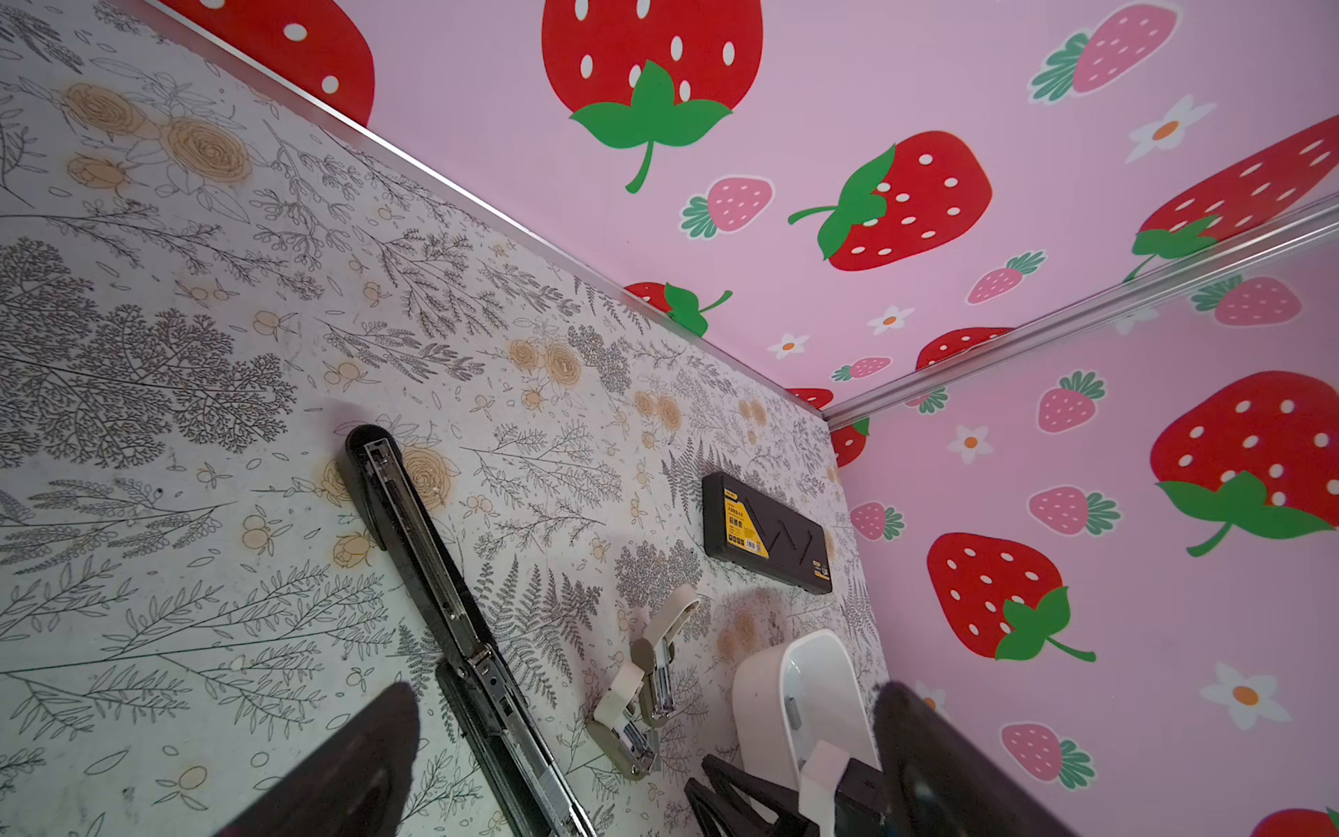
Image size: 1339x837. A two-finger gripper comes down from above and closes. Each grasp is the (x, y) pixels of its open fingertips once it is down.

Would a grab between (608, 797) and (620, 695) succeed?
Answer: No

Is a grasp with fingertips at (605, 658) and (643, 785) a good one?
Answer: Yes

